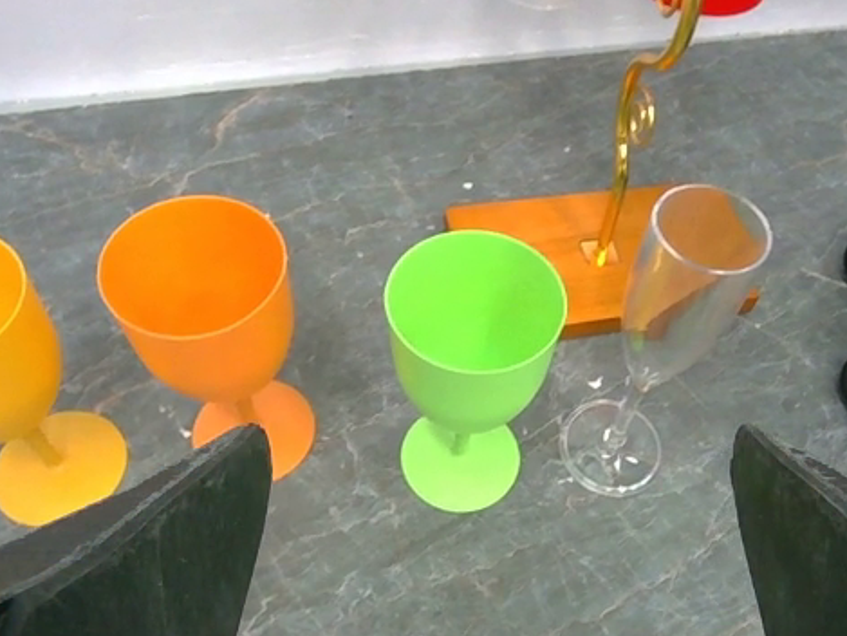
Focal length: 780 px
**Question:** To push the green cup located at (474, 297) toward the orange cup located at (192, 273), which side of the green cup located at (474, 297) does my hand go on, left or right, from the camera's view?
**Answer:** Right

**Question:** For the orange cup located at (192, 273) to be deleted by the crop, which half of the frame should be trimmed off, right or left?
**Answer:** Left

